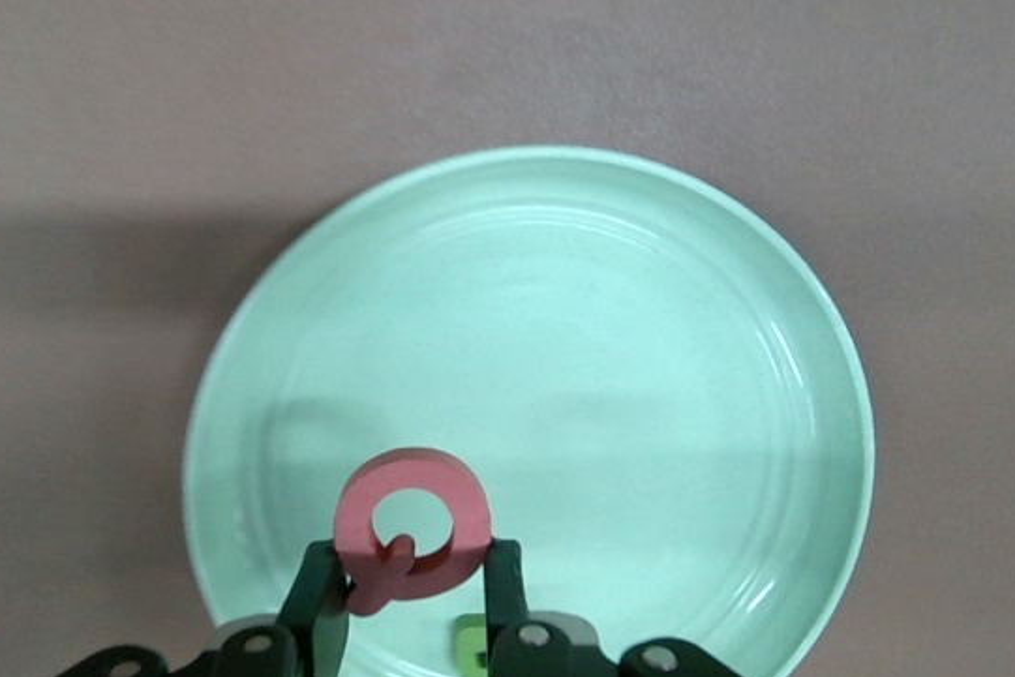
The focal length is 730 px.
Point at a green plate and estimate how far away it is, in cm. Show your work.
Pixel: (565, 317)
Edge pixels: (210, 361), (871, 443)
Apparent size = √((871 - 210)² + (443 - 361)²) = 666 px
True size ≈ 18.7 cm
Depth = focal length · true size / apparent size = 730 · 18.7 / 666 = 20.5 cm
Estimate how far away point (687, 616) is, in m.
0.236
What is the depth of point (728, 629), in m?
0.232
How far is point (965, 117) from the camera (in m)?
0.219
